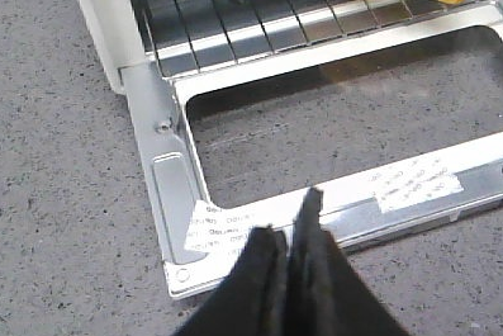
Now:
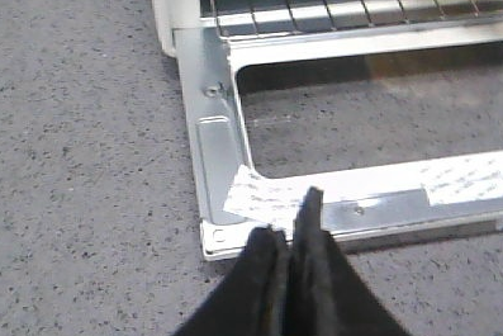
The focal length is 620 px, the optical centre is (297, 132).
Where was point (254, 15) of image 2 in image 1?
[192, 45]
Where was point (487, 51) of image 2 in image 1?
[431, 43]
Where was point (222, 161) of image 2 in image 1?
[179, 199]
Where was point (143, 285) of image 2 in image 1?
[120, 328]
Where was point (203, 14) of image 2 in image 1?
[145, 48]
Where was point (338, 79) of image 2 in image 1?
[290, 90]
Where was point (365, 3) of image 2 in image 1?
[300, 18]
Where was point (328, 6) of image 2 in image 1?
[264, 26]
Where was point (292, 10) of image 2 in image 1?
[229, 34]
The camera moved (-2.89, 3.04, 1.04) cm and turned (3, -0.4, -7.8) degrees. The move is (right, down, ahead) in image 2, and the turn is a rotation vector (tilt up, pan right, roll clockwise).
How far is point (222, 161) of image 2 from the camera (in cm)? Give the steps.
In image 1: (179, 199)
Lens distortion: small
With the camera's turn undone = (179, 199) rotated by (-3, 0.4, 7.8) degrees = (172, 215)
Shift in y = 215 - 161 = 54 px
Pixels from centre = 215 - 132 = 83 px
Depth = (focal length * move down - pixels from centre * move ahead) / shift = (620 * 3.04 - 83 * 1.04) / 54 = (1884.8 - 86.32) / 54 = 1798.48 / 54 = 33.3 cm
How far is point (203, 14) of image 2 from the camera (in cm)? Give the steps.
In image 1: (145, 48)
Lens distortion: small
With the camera's turn undone = (145, 48) rotated by (-3, 0.4, 7.8) degrees = (161, 62)
Shift in y = 62 - 14 = 48 px
Pixels from centre = 62 - 132 = -70 px
Depth = (focal length * move down - pixels from centre * move ahead) / shift = (620 * 3.04 - (-70) * 1.04) / 48 = (1884.8 - (-72.8)) / 48 = 1957.6 / 48 = 40.8 cm
